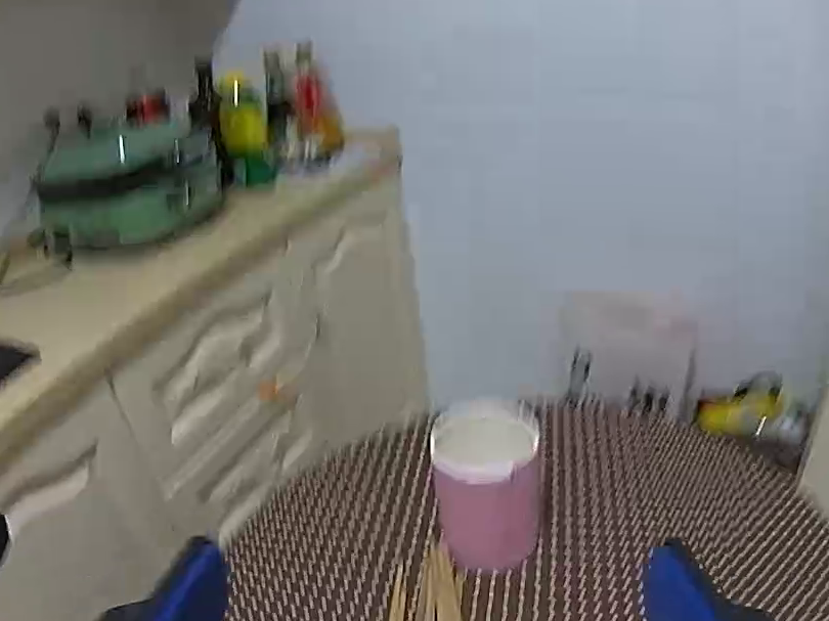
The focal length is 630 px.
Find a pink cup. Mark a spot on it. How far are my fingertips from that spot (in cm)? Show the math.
Where the fingertips would meet: pixel (441, 552), depth ≈ 12.9 cm
Pink cup: pixel (484, 444), depth ≈ 51.0 cm
Ahead = object depth − fingertip depth = 51.0 − 12.9 = 38.1 cm
Right of the fingertips ≈ 3.8 cm
Down from the fingertips ≈ 1.7 cm
Straight-line distance = √(ahead² + right² + down²) = √(38.1² + 3.8² + 1.7²) = 38.3 cm
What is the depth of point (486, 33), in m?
1.013
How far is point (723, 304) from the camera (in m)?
1.125
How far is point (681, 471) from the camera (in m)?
0.573
